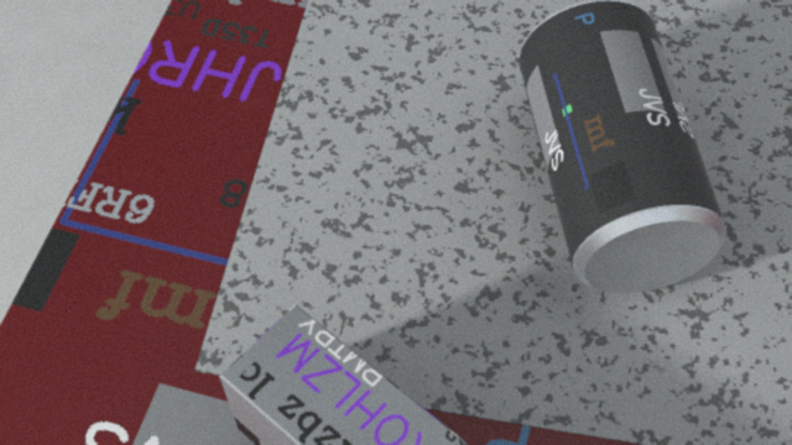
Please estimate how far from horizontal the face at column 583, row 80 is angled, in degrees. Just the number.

26

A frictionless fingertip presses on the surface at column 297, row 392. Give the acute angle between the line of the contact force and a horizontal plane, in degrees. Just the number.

90

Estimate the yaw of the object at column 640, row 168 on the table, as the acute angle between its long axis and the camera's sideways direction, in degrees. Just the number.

81

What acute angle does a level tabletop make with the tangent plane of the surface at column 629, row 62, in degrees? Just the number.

11

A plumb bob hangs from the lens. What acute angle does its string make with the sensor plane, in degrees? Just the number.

58

